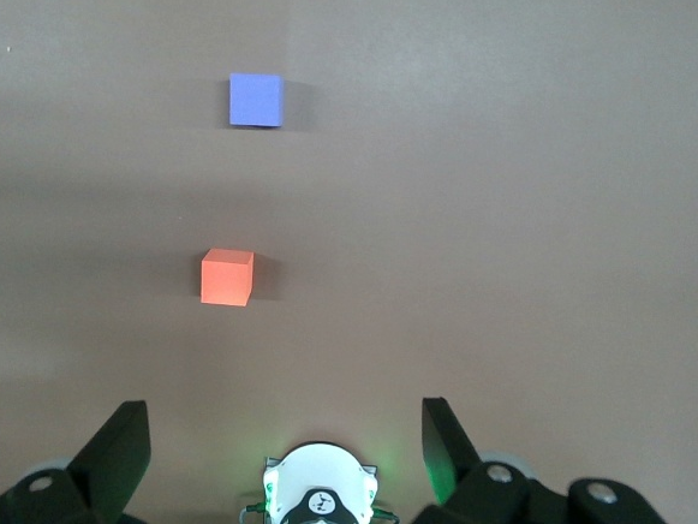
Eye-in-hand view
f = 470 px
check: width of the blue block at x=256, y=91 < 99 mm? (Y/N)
Y
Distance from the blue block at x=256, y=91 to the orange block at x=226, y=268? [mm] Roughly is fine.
The distance is about 232 mm.
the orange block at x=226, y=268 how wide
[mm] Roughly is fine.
Looks like 66 mm.
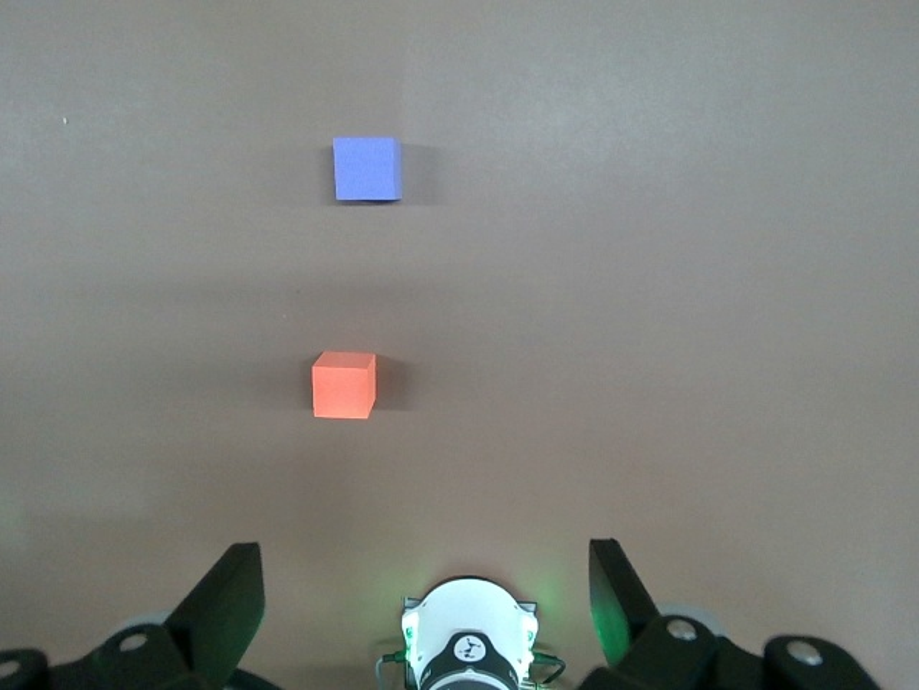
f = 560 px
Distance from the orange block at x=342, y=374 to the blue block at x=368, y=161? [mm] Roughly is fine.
The distance is about 229 mm.
